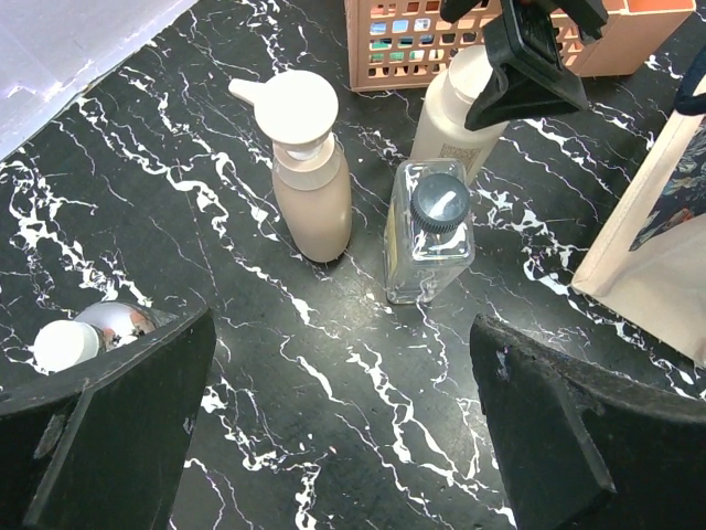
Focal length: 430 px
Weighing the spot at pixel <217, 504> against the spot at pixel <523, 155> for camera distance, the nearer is the spot at pixel <217, 504>.
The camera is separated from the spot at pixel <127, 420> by 4 in.
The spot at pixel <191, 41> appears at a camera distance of 20 in.
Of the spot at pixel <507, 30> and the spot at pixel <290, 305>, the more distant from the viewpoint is the spot at pixel <290, 305>.
